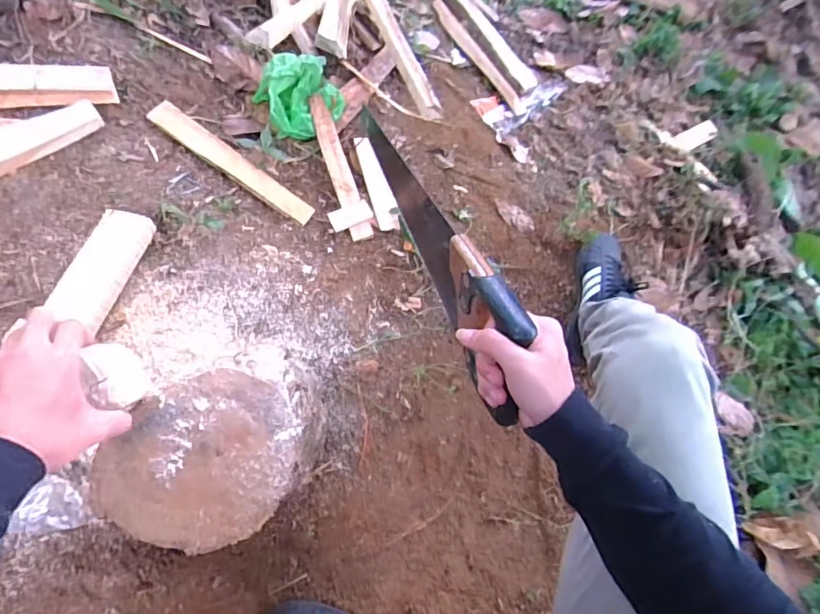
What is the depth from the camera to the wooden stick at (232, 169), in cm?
82.8
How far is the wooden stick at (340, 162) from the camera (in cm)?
91.7
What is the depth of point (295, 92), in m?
0.881
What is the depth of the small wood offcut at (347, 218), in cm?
88.1
